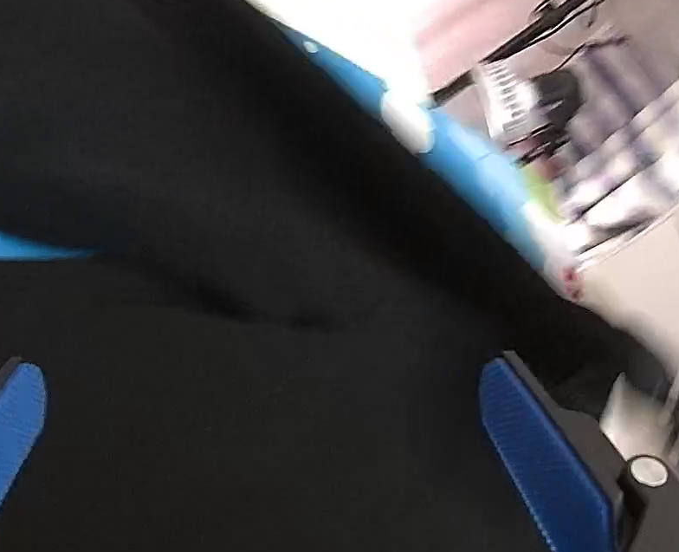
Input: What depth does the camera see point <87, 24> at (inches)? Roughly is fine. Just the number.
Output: 10
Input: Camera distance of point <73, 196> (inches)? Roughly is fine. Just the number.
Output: 8
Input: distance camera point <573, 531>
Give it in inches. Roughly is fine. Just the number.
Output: 3
